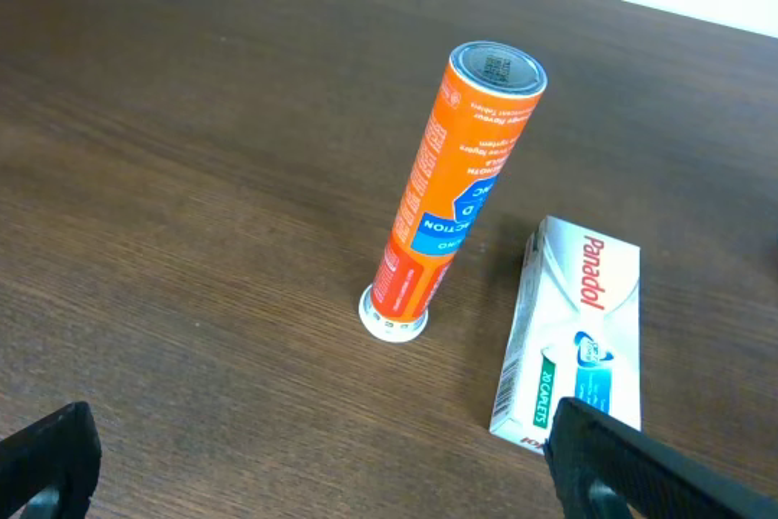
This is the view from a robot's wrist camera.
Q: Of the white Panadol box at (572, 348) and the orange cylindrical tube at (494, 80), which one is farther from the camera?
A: The white Panadol box
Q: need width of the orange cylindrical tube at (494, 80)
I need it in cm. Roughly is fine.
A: 3 cm
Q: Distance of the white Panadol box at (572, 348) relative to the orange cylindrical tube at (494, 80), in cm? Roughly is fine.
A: 13 cm
